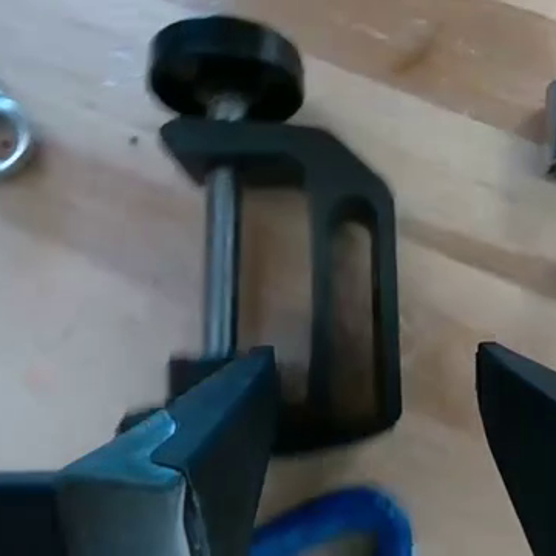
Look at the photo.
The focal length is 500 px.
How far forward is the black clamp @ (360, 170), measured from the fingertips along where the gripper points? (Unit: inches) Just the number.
0.9

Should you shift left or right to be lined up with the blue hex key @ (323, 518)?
left

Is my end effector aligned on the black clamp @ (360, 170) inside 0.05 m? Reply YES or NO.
YES.

